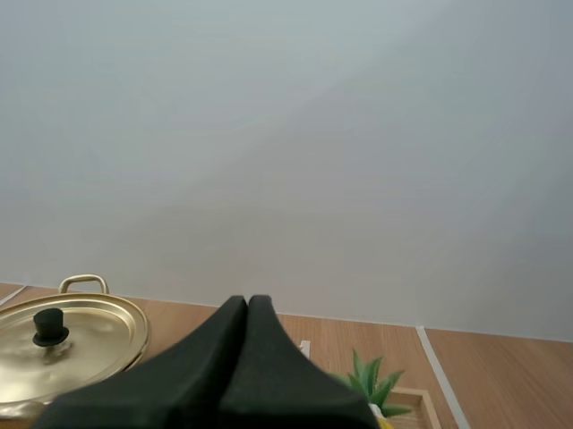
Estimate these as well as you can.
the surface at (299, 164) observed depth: 460 mm.
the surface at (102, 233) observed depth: 518 mm.
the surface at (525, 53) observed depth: 400 mm.
